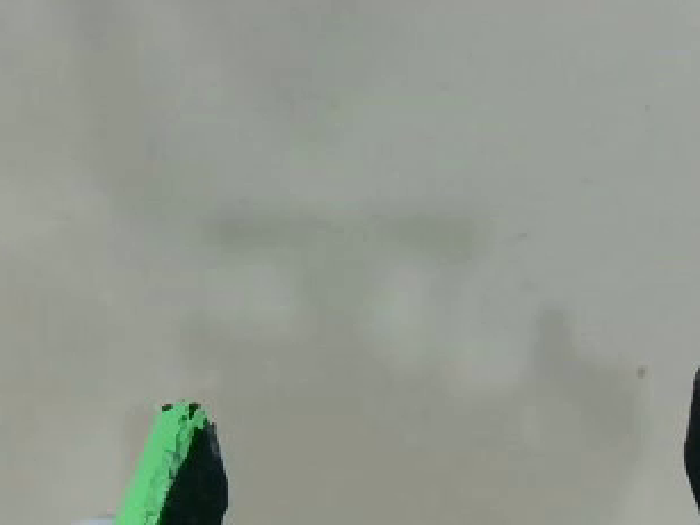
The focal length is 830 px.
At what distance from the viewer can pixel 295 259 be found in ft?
0.826

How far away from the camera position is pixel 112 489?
0.247 m

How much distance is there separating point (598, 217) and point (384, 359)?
3.22 inches

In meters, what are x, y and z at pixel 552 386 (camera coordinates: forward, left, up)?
(0.255, -0.064, -0.040)

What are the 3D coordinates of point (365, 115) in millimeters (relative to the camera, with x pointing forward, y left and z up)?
(254, -5, 46)

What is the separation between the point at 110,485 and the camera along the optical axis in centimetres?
24.7

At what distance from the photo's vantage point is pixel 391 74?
0.255 meters

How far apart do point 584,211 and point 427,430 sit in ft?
0.280

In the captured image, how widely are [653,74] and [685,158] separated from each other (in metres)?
0.030

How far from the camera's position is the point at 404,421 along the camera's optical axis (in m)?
0.252

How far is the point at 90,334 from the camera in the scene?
248mm

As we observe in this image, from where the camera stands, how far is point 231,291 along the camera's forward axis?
0.821 feet

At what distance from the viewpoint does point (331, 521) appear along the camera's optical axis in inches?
9.85

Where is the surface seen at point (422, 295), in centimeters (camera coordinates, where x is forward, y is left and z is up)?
(25.3, -2.2, -1.0)

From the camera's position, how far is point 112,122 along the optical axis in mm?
250

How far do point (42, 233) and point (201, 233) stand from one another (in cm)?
5.2

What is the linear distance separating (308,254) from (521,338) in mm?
71

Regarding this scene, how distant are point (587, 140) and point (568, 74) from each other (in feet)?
0.074
